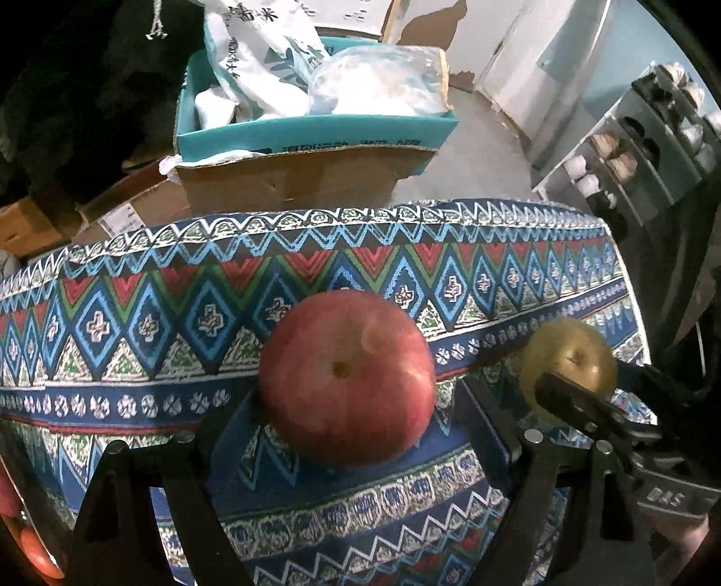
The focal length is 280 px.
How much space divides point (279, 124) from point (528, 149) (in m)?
1.393

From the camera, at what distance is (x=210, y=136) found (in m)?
0.201

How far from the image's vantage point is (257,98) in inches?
9.62

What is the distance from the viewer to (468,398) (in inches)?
3.78

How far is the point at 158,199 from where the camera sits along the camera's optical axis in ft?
1.250

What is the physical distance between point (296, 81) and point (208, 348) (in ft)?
1.065

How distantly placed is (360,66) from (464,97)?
1.400 m

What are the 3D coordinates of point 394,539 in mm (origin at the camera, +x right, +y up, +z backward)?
(22, -141, -120)

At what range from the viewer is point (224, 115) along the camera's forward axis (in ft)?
0.815

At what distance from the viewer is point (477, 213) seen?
0.188 m

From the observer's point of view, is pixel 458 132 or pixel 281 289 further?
pixel 458 132

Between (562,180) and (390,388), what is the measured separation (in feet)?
3.902

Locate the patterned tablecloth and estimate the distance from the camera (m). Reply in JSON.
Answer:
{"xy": [135, 325], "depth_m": 0.110}

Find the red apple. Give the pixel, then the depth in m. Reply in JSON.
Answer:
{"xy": [346, 377], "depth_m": 0.088}

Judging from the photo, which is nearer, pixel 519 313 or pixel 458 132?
pixel 519 313

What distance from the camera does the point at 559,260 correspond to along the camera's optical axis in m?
0.225

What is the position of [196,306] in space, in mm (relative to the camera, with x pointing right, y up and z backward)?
(-84, -1, -125)

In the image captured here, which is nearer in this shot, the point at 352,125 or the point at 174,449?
the point at 174,449

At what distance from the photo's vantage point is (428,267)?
0.163 m
